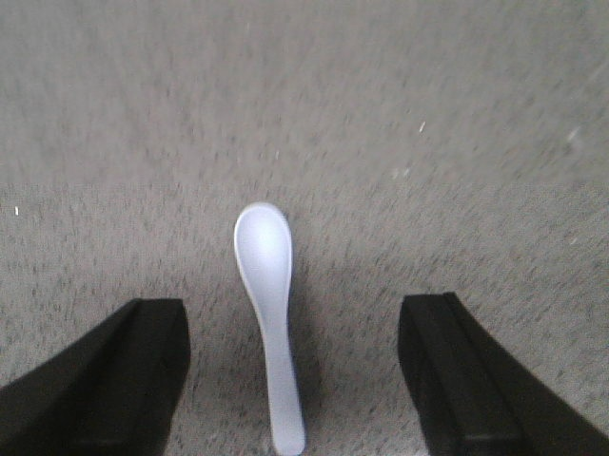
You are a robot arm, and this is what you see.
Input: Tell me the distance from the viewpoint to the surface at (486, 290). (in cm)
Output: Around 30.7 cm.
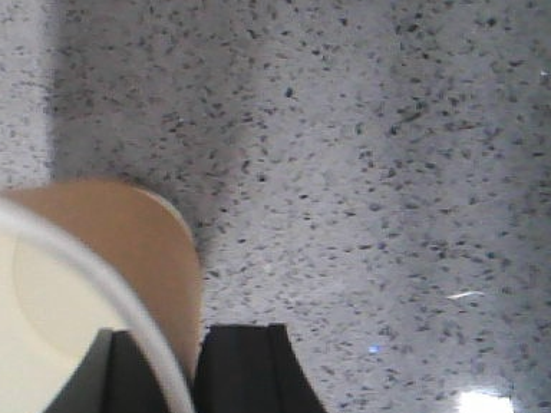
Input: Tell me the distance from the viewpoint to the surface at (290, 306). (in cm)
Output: Around 22.5 cm.
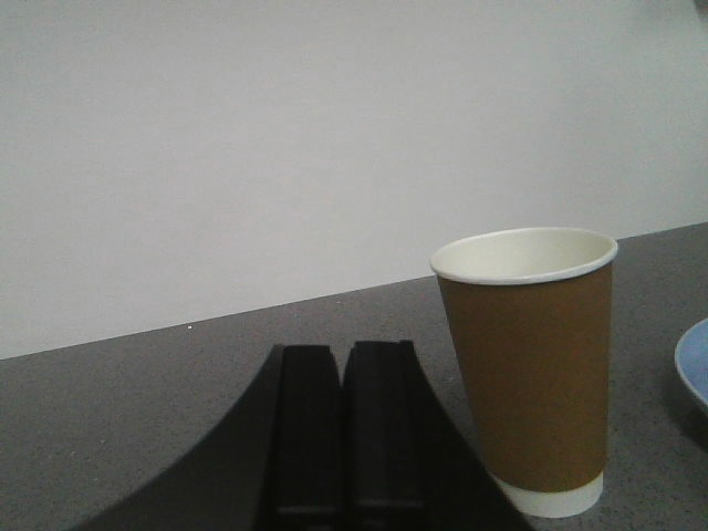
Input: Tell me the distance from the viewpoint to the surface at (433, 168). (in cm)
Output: Around 68.1 cm.
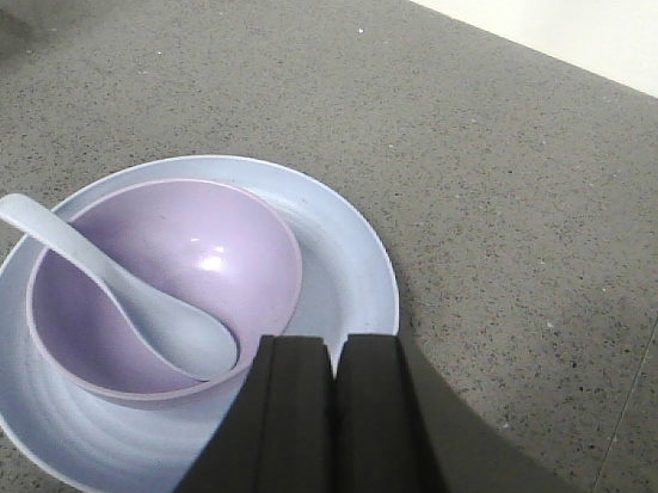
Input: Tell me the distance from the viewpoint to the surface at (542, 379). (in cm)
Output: Around 35.1 cm.
